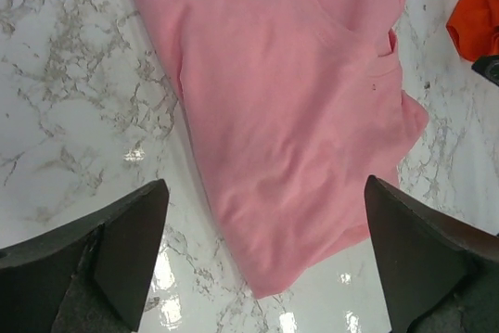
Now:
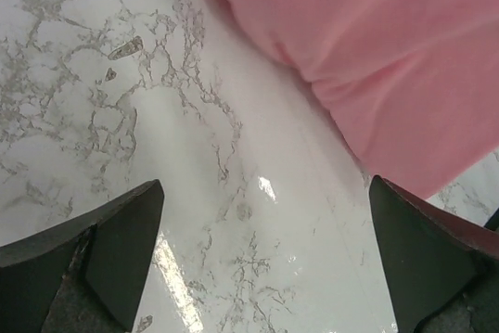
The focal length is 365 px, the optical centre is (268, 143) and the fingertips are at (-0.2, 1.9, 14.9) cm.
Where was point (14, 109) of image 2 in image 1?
[61, 68]
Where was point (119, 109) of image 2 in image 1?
[163, 85]
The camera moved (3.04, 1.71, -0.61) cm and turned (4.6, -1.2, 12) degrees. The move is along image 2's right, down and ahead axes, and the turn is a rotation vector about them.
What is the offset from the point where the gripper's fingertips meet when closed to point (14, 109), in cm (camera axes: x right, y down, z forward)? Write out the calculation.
Same point in image 1: (61, 68)
Lens distortion: small
Corrected for the turn = (61, 68) rotated by (-4.6, 1.2, -12) degrees = (65, 141)
Shift in x = 65 - 14 = 51 px
Pixels from centre = 65 - 268 = -203 px
Depth = (focal length × move right - pixels from centre × move ahead) / shift = (365 × 3.04 - (-203) × (-0.61)) / 51 = (1109.6 - 123.83) / 51 = 985.77 / 51 = 19.3 cm
Right of the camera ≈ -13.6 cm
Down from the camera ≈ -1.8 cm
Offset = (right, down, depth) - fingertips = (-13.6, -1.8, 19.3) - (-0.2, 1.9, 14.9) = (-13.4, -3.7, 4.4) cm
Would closing now pinch that exact spot? no
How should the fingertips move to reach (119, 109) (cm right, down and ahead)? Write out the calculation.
Same point in image 1: (163, 85)
Lens distortion: small
Corrected for the turn = (163, 85) rotated by (-4.6, 1.2, -12) degrees = (165, 137)
Shift in x = 165 - 119 = 46 px
Pixels from centre = 165 - 268 = -103 px
Depth = (focal length × move right - pixels from centre × move ahead) / shift = (365 × 3.04 - (-103) × (-0.61)) / 46 = (1109.6 - 62.83) / 46 = 1046.77 / 46 = 22.8 cm
Right of the camera = (x - centre x) × depth / focal length = (119 - 268) × 22.8 / 365 = -9.3 cm
Down from the camera = (y - centre y) × depth / focal length = (109 - 143) × 22.8 / 365 = -2.1 cm
Offset = (right, down, depth) - fingertips = (-9.3, -2.1, 22.8) - (-0.2, 1.9, 14.9) = (-9.1, -4.0, 7.9) cm
Would closing now pinch that exact spot? no
